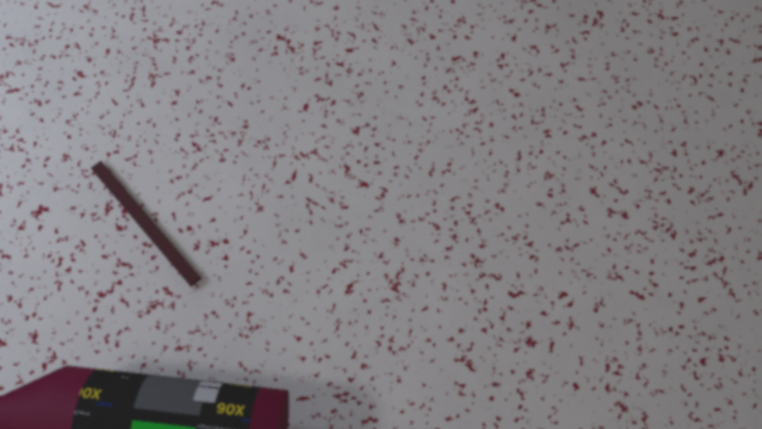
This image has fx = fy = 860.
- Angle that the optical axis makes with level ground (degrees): 65°
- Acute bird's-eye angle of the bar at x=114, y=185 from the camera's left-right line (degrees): 48°
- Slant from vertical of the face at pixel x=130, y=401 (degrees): 69°
